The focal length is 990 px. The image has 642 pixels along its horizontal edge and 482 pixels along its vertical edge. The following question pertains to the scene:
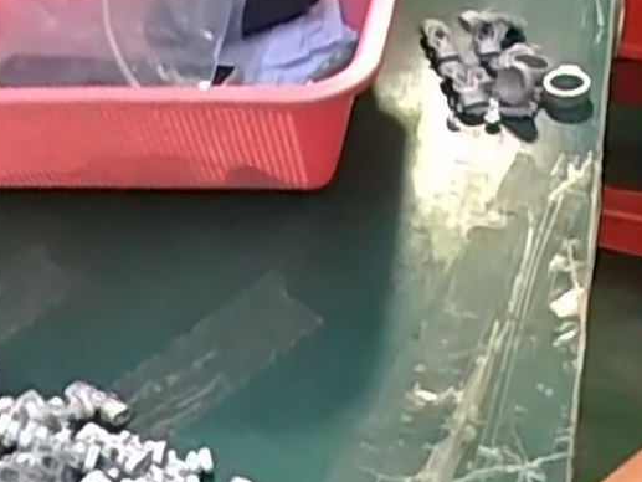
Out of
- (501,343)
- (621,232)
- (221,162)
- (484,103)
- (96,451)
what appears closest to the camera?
(96,451)

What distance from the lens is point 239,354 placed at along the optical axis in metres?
0.435

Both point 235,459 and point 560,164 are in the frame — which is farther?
point 560,164

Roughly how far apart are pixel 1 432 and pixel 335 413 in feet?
0.430

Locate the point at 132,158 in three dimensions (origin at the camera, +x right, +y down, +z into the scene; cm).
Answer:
(-9.5, -4.2, 49.7)

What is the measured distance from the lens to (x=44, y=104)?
1.541 ft

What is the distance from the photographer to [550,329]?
1.398ft

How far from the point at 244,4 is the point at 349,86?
0.478ft

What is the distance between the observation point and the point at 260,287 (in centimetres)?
46.4

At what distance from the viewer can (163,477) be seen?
1.238 feet

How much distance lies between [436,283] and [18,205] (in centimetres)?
23.2

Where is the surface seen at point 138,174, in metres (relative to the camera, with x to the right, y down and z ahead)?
(-0.094, -0.034, 0.507)

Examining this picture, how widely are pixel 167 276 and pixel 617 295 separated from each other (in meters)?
1.015

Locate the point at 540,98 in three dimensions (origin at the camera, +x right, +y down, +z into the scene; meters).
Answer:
(0.121, -0.079, 0.544)

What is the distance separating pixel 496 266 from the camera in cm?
46.2

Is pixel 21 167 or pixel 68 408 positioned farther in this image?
pixel 21 167

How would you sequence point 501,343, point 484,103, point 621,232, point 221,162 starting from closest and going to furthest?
point 501,343, point 221,162, point 484,103, point 621,232

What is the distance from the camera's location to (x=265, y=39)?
0.569 m

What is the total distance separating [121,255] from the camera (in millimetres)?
483

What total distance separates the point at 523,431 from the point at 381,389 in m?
0.061

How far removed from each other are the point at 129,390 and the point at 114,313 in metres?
0.048

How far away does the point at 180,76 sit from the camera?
0.518 metres

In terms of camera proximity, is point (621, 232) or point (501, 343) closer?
point (501, 343)
